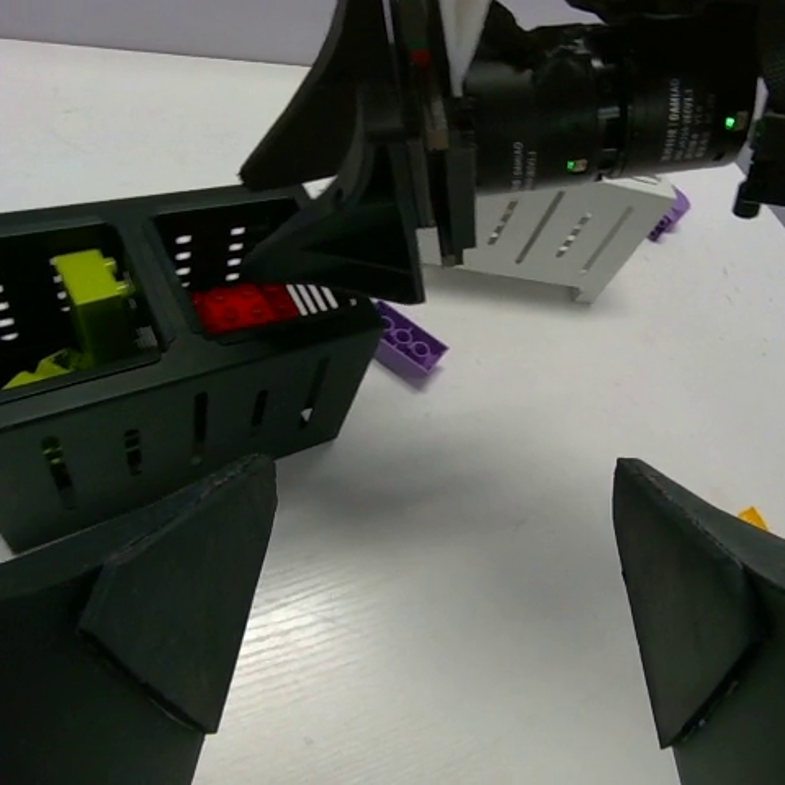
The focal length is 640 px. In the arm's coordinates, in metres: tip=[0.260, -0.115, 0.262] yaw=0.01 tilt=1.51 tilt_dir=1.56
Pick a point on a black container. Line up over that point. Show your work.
Black container: pixel (62, 453)
Spot straight below the gripper: (280, 684)
Error right in the image ≈ -0.116 m
Error up in the image ≈ 0.064 m
Image right, in the arm's axes = (cos(yaw), sin(yaw)) = (cos(0.01), sin(0.01)) = (1.000, 0.010)
Image up, in the arm's axes = (-sin(yaw), cos(yaw)) = (-0.010, 1.000)
Move = error right × image right + error up × image up = -0.116 × (1.000, 0.010) + 0.064 × (-0.010, 1.000) = (-0.117, 0.063) m
New position = tip + move = (0.260, -0.115) + (-0.117, 0.063) = (0.143, -0.052) m
Length of the move = √((-0.117)² + 0.063²) = 0.133 m
Already lined up (within 0.02 m)? 0.133 ≥ 0.02, so no
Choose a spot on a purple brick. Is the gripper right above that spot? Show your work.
Purple brick: pixel (408, 350)
Spot straight below the gripper: (280, 684)
Error right in the image ≈ 0.050 m
Error up in the image ≈ 0.227 m
Image right, in the arm's axes = (cos(yaw), sin(yaw)) = (cos(0.01), sin(0.01)) = (1.000, 0.010)
Image up, in the arm's axes = (-sin(yaw), cos(yaw)) = (-0.010, 1.000)
Move = error right × image right + error up × image up = 0.050 × (1.000, 0.010) + 0.227 × (-0.010, 1.000) = (0.048, 0.228) m
New position = tip + move = (0.260, -0.115) + (0.048, 0.228) = (0.308, 0.113) m
Length of the move = √(0.048² + 0.228²) = 0.233 m
Lined up (within 0.02 m)? 0.233 ≥ 0.02, so no
